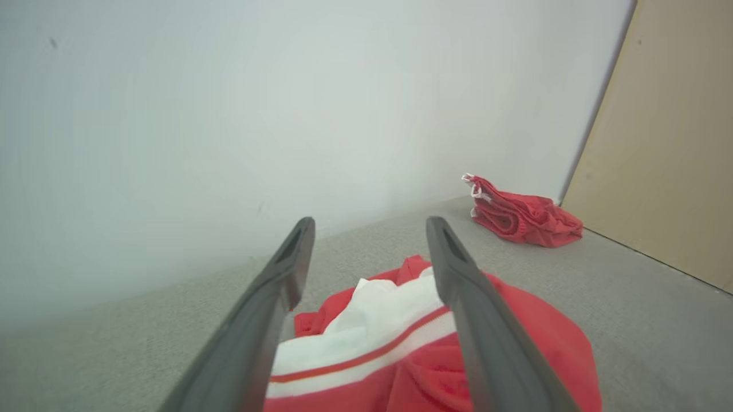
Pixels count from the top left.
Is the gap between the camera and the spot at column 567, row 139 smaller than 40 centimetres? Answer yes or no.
no
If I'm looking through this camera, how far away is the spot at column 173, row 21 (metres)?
0.319
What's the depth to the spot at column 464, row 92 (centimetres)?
63.2
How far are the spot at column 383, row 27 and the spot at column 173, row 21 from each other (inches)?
12.3
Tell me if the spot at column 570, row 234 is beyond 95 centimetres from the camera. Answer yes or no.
no
